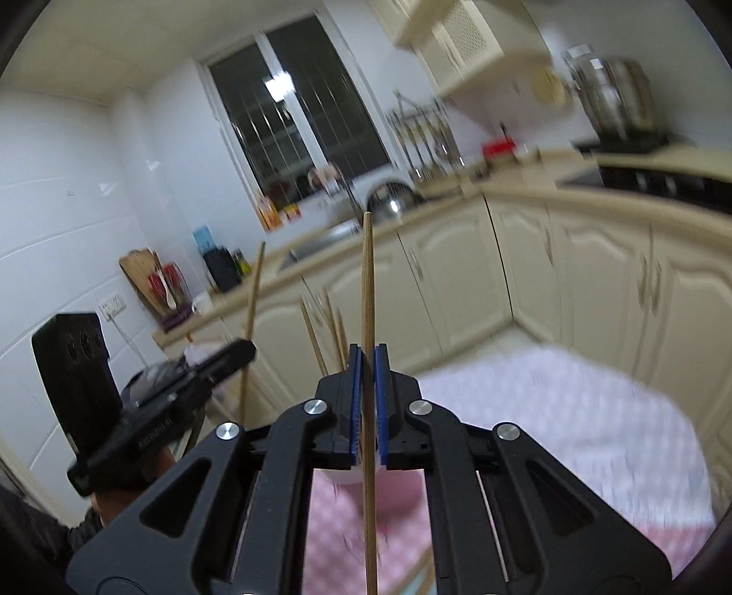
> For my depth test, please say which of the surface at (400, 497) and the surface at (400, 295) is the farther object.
surface at (400, 295)
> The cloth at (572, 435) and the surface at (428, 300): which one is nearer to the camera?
cloth at (572, 435)
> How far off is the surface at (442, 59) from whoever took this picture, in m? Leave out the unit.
1.17
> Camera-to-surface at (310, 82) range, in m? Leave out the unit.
1.44
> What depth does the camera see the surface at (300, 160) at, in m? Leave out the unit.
1.61
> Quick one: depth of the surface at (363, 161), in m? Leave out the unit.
1.67
